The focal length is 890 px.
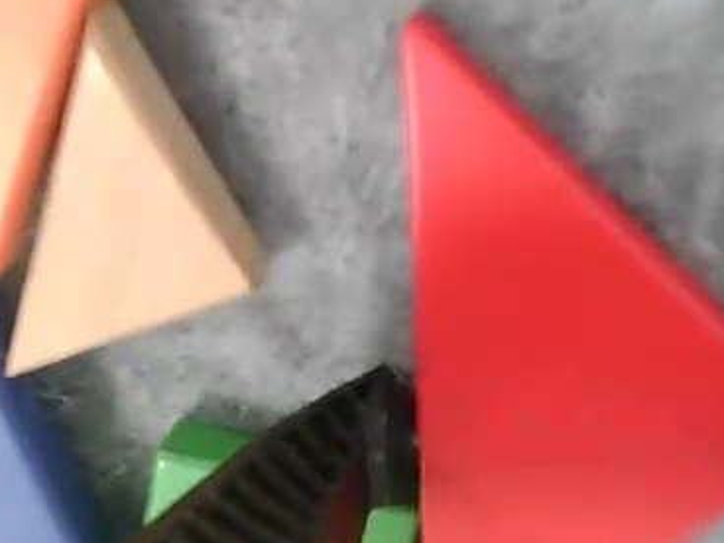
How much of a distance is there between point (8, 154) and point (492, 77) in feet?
0.16

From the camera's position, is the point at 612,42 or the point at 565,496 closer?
the point at 612,42

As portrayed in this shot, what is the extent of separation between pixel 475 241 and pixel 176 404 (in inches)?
1.94

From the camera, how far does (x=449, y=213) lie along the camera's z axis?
0.307 feet

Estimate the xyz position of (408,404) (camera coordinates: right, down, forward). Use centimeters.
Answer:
(0.6, 1.7, 11.2)

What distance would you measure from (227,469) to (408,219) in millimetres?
34

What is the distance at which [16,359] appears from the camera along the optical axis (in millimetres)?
111

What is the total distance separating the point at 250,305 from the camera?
4.37 inches

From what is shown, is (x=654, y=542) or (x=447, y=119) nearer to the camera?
(x=447, y=119)

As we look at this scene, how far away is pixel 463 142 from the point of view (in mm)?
90

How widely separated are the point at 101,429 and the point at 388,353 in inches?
1.66

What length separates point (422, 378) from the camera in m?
0.10

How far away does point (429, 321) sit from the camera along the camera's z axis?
101mm

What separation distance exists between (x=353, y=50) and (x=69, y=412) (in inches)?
2.54

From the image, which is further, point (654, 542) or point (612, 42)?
point (654, 542)

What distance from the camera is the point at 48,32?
0.09 meters

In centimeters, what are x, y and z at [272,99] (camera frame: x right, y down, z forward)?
(-1.0, -1.8, 9.7)

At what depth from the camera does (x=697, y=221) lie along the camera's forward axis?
0.10 meters

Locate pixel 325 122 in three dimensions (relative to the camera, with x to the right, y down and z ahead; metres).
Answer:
(-0.004, -0.016, 0.097)

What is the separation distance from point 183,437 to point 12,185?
0.04m

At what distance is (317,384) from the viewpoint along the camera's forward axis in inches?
4.54
